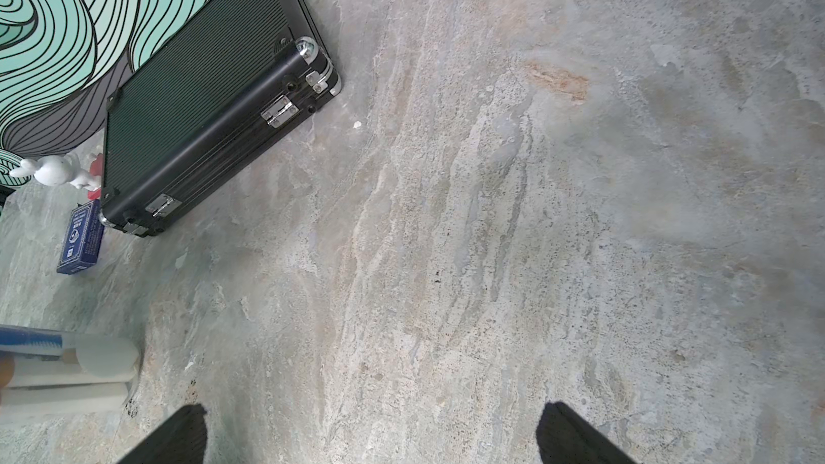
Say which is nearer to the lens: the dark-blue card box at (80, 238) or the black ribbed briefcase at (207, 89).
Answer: black ribbed briefcase
